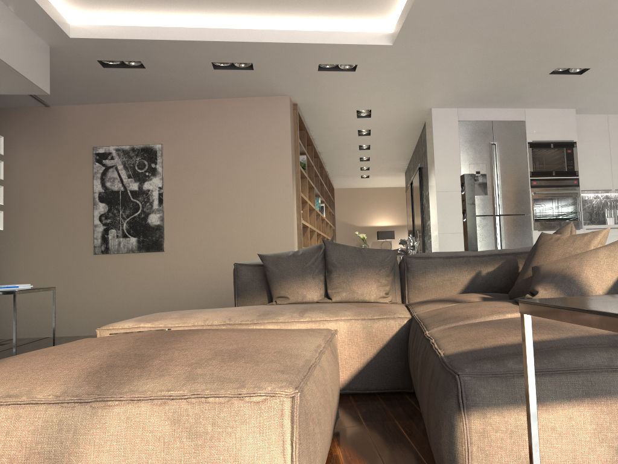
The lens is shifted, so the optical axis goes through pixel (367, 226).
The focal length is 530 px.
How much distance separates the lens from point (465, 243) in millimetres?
3935

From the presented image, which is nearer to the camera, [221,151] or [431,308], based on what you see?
[431,308]

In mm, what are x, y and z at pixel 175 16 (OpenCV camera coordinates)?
(-1539, -1694, 4274)

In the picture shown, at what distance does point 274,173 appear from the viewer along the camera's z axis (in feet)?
18.8

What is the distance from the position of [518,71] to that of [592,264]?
3832 mm

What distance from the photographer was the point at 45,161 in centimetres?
578

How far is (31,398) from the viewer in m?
1.15

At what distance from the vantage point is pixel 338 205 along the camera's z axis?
42.6 ft

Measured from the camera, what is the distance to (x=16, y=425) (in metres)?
1.13

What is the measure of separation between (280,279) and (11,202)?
429cm

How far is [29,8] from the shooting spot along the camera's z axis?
3.68 m

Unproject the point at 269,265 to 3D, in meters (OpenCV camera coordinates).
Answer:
(-0.58, 0.23, 3.17)

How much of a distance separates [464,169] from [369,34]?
2.49 meters

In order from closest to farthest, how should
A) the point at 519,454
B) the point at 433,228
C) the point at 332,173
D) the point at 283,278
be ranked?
the point at 519,454, the point at 283,278, the point at 433,228, the point at 332,173

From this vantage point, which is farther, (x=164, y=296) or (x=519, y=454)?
(x=164, y=296)

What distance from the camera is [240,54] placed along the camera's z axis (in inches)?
182

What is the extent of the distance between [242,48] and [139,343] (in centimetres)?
353

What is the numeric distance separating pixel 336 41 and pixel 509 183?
309 centimetres

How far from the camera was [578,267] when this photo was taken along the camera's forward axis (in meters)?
2.01

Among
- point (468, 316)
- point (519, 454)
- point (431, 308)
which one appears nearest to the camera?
point (519, 454)

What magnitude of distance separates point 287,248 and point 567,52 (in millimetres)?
3361

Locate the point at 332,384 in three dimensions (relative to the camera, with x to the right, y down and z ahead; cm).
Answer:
(-11, 50, 169)

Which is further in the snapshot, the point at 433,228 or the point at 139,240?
the point at 433,228
